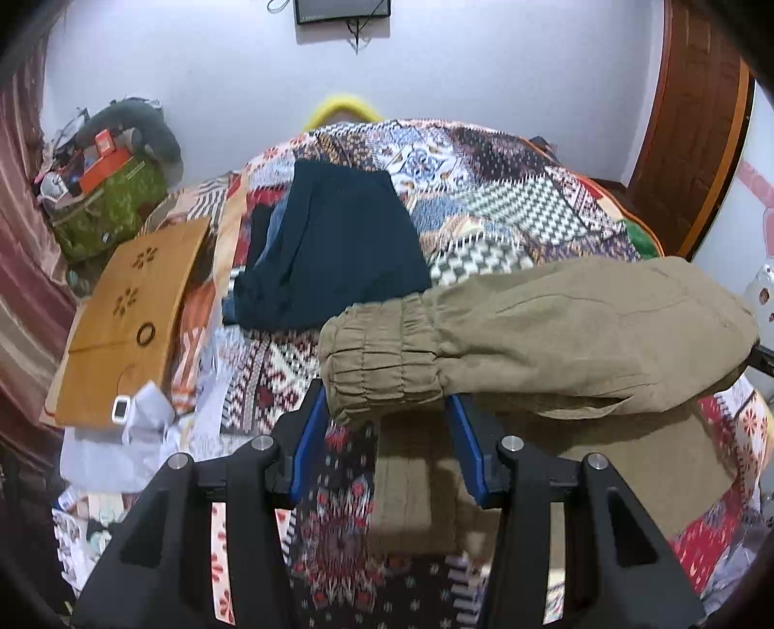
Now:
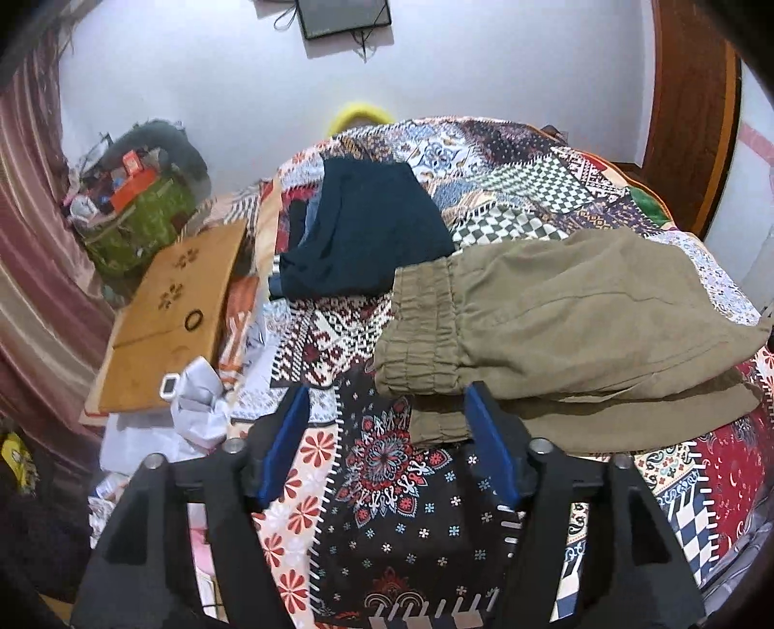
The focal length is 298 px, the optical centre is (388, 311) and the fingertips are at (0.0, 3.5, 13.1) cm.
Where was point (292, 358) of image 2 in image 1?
[244, 402]
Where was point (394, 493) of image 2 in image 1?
[351, 584]
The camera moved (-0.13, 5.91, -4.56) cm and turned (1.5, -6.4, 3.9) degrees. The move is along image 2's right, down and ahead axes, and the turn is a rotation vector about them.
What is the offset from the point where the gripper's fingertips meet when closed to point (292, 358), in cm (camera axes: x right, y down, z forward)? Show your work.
In image 1: (244, 402)
Lens distortion: too large to triangulate
Depth ≈ 34.4 cm
Right of the camera ≈ -11.6 cm
Down from the camera ≈ 5.7 cm
Offset = (right, down, depth) - fingertips = (-11.6, 5.7, 34.4) - (0.0, 3.5, 13.1) = (-11.6, 2.2, 21.3) cm
Is that point where the fingertips would close? no
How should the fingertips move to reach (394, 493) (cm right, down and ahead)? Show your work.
In image 1: (351, 584)
Lens distortion: too large to triangulate
Depth ≈ 17.1 cm
Right of the camera ≈ 0.4 cm
Down from the camera ≈ 12.1 cm
Offset = (right, down, depth) - fingertips = (0.4, 12.1, 17.1) - (0.0, 3.5, 13.1) = (0.4, 8.6, 4.0) cm
Is that point where the fingertips would close? no
